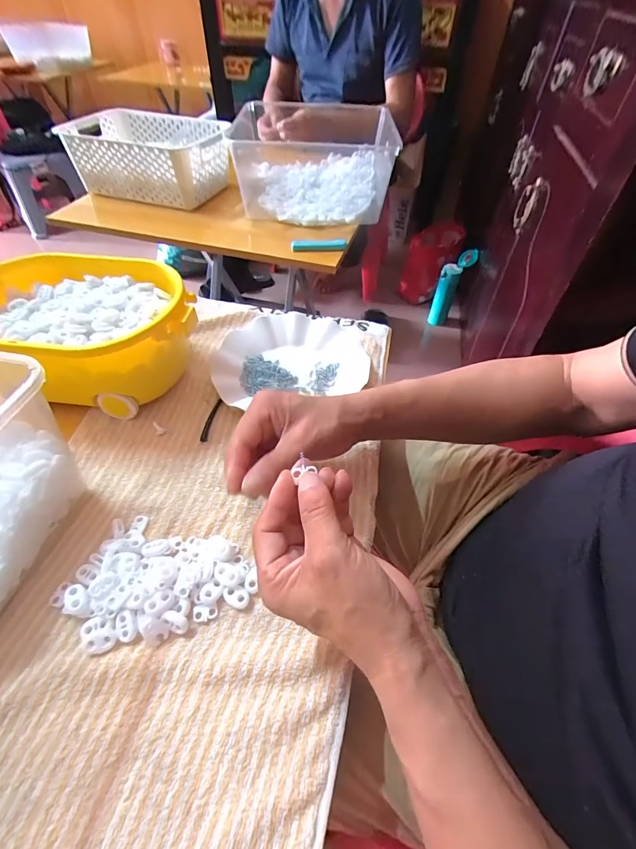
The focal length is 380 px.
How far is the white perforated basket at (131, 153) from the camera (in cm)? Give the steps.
Edge pixels: (54, 131), (229, 153)
Real size ≈ 37.5 cm
Size in pixels = sqrt((229 - 54)^2 + (153 - 131)^2) = 176 px
Distance from the camera = focal length * real size / size in pixels = 380 * 37.5 / 176 = 81.0 cm
